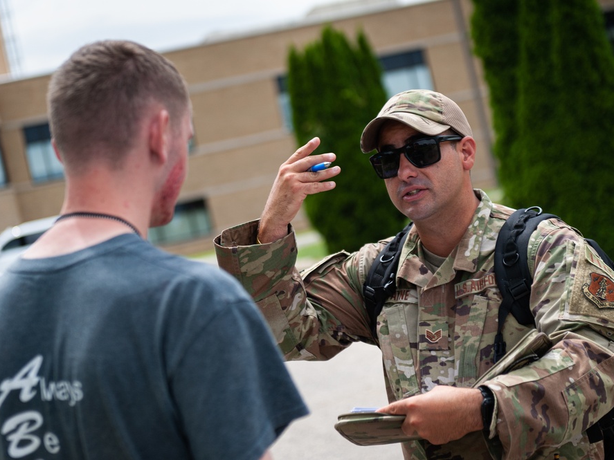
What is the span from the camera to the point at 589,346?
221 cm

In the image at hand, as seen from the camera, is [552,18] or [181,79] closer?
[181,79]

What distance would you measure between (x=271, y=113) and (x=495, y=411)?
3011 cm

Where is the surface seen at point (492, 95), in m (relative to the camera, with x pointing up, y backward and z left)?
(1.56, -8.44, -2.15)

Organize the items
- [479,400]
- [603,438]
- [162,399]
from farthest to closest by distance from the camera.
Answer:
1. [603,438]
2. [479,400]
3. [162,399]

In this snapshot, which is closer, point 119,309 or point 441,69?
point 119,309

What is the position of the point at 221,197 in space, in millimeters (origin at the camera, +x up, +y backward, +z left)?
(1409, -31526, 3685)

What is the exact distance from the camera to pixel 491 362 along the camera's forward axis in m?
2.51

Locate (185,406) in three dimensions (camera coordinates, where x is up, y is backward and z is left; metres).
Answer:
(-0.33, -1.36, 0.23)

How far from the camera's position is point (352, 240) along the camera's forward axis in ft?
48.6

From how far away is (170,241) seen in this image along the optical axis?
103 feet

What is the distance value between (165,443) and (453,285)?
1.58 metres

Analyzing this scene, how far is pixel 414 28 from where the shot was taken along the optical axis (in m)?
32.1

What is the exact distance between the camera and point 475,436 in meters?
2.49

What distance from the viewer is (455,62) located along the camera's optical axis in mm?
32603

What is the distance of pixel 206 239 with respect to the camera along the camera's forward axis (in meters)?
31.4

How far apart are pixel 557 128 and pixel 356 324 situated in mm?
5587

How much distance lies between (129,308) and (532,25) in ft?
24.5

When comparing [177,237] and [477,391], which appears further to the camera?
[177,237]

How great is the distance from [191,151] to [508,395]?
3050 centimetres

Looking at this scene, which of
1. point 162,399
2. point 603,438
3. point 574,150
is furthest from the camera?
point 574,150

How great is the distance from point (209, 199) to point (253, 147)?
296cm

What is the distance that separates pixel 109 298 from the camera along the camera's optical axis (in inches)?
55.2
